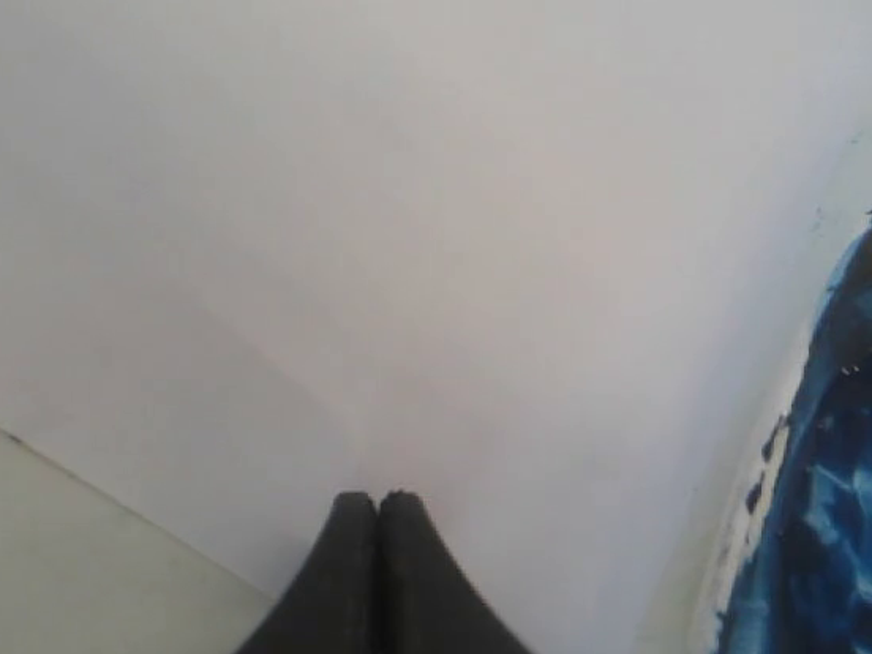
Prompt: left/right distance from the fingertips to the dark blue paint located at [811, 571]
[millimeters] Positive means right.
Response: +90

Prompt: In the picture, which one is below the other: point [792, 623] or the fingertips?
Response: Point [792, 623].

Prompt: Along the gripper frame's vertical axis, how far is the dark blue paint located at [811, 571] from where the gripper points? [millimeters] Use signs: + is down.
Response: +29

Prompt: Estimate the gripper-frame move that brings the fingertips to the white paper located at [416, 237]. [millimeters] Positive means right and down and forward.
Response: +8, -40, +39

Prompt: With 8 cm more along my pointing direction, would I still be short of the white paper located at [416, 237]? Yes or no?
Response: No.

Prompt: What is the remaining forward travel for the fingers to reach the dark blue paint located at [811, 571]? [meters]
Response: 0.035

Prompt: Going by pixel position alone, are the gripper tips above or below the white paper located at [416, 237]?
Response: Below.

